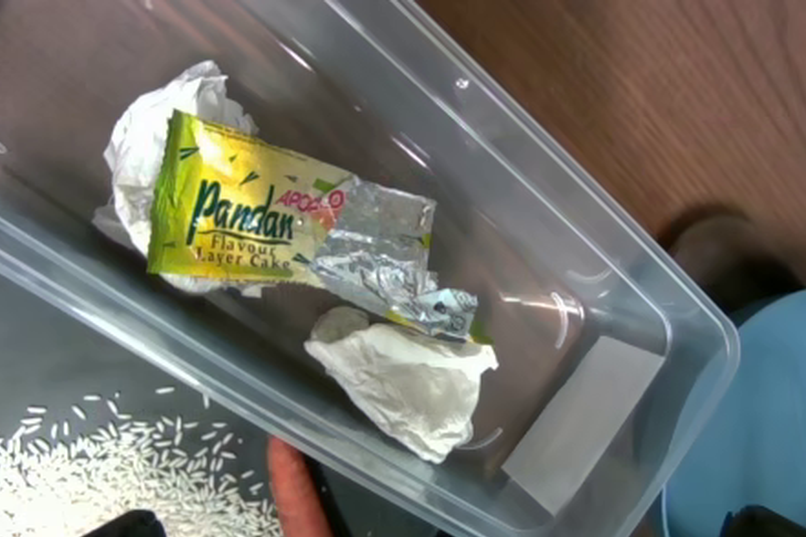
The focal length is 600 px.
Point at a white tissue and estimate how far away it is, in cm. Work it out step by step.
Pixel: (406, 373)
Endpoints: (306, 347), (473, 408)
Apparent size = sqrt((473 - 306)^2 + (408 - 347)^2) = 178 px
True size ≈ 8.0 cm
Distance = focal length * true size / apparent size = 600 * 8.0 / 178 = 27.0 cm
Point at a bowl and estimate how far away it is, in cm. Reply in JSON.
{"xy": [805, 450], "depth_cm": 40.5}
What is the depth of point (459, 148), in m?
0.284
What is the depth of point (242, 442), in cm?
27.8
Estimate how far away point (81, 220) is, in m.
0.244
